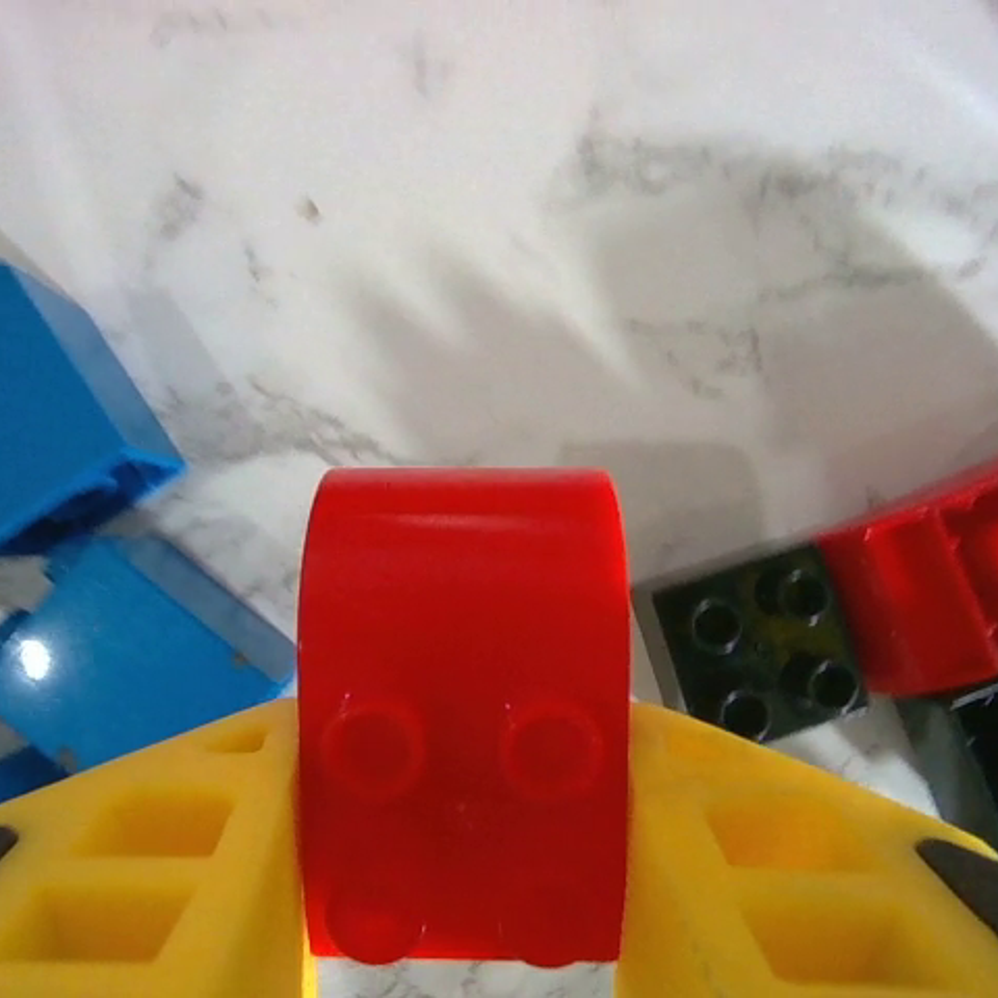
the red lego at column 466, row 603 grasp width: 1.2 inches.
length (the red lego at column 466, row 603): 1.9 inches.
estimated depth of the red lego at column 466, row 603: 3.1 inches.
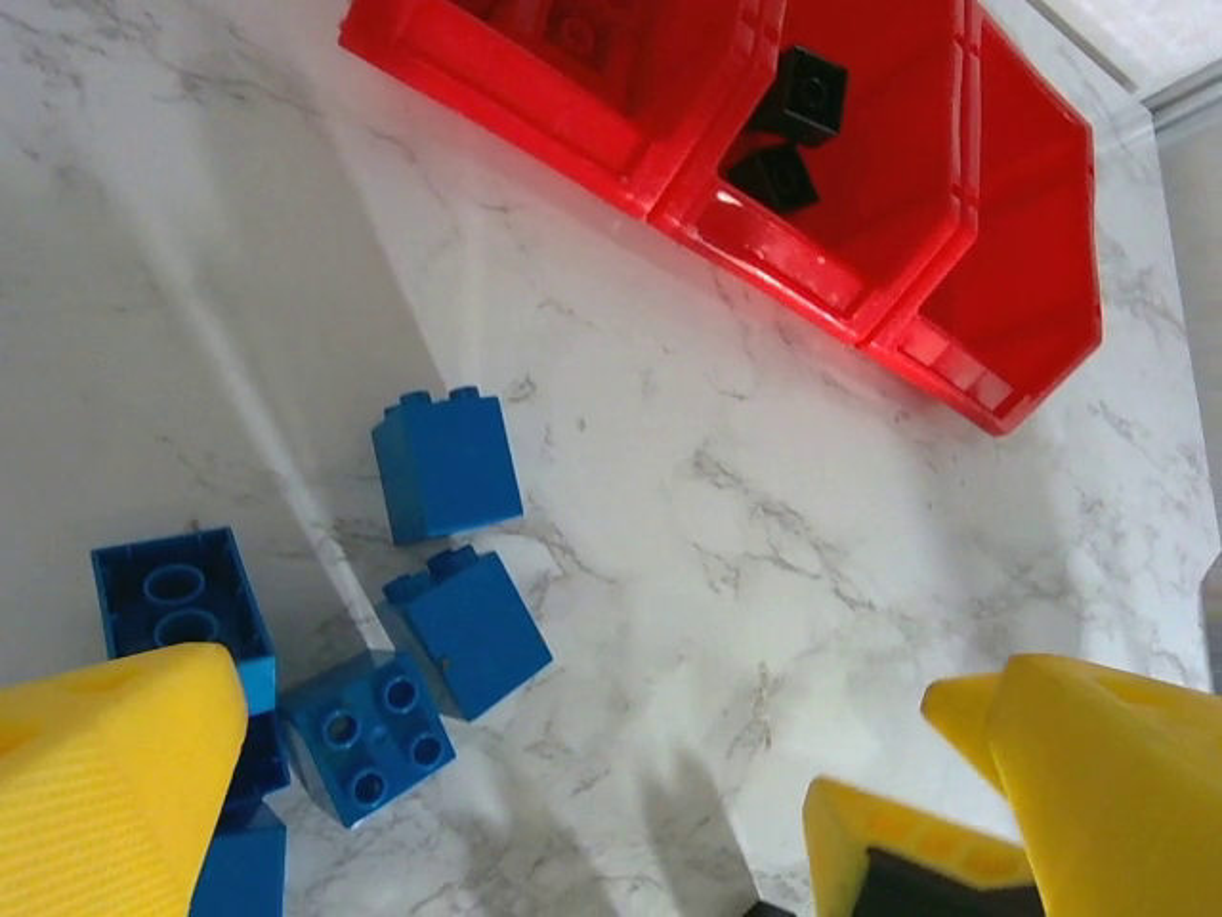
the blue lego at column 443, row 449 grasp width: 1.6 inches.
estimated depth of the vacant end bin at column 1012, row 323: 15.9 inches.
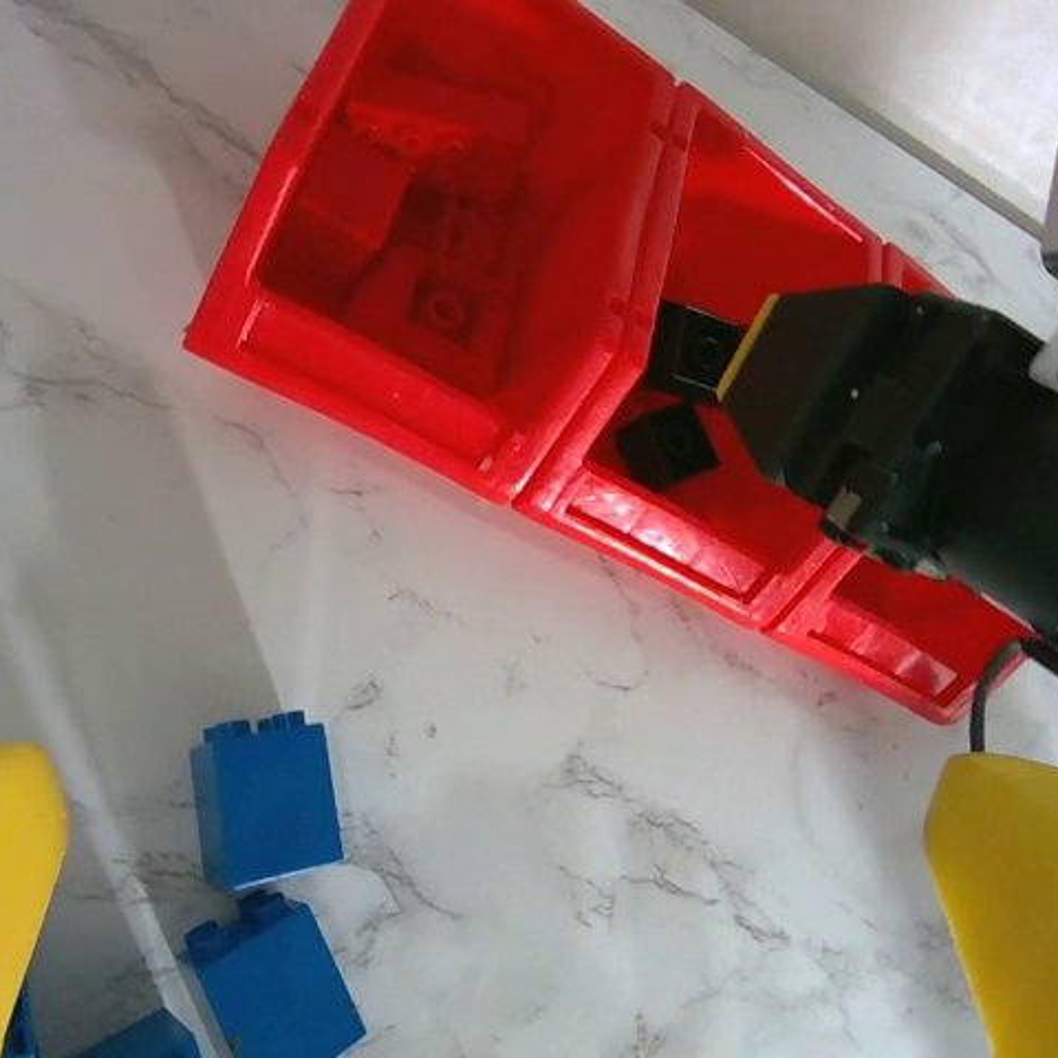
estimated depth of the blue lego at column 265, row 803: 9.1 inches.
